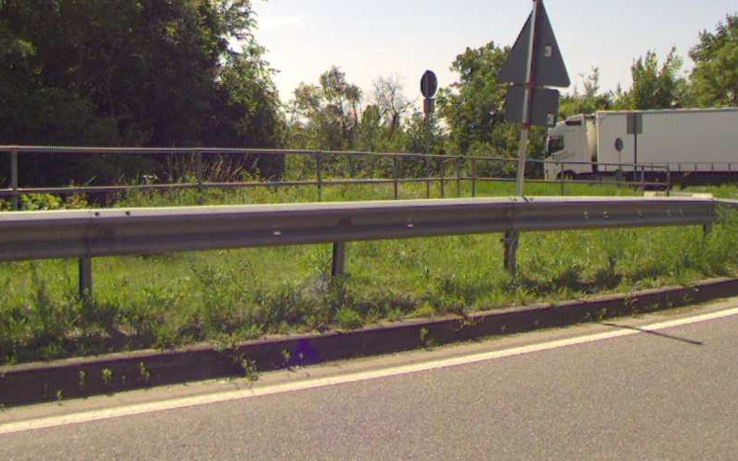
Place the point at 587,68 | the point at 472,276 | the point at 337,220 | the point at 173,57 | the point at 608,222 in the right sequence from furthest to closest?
1. the point at 587,68
2. the point at 173,57
3. the point at 608,222
4. the point at 472,276
5. the point at 337,220

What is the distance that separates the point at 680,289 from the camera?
8892mm

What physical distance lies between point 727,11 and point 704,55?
20.4 ft

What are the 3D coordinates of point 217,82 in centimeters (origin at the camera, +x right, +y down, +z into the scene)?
(-504, -469, 2909)

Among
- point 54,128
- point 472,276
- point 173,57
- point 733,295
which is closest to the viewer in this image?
point 472,276

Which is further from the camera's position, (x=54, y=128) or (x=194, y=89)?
(x=194, y=89)

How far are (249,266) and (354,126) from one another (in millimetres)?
71697

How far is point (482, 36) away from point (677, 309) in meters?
60.8

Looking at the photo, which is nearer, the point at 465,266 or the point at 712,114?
the point at 465,266

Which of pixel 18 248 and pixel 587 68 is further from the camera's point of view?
pixel 587 68

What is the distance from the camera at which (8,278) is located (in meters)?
6.85

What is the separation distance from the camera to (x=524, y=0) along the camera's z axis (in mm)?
8070

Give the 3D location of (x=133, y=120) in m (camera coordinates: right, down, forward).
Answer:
(-6.71, -2.96, 24.80)

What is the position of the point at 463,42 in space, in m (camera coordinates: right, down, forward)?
(6.86, -13.30, 66.15)

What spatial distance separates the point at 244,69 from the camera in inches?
1282

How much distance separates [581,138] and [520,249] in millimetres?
39016

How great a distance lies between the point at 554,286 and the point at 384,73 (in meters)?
67.5

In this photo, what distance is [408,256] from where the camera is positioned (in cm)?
860

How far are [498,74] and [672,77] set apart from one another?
150ft

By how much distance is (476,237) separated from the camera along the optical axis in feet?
33.6

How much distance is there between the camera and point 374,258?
832 centimetres

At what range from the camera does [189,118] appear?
2714 cm

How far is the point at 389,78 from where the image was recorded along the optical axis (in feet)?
243
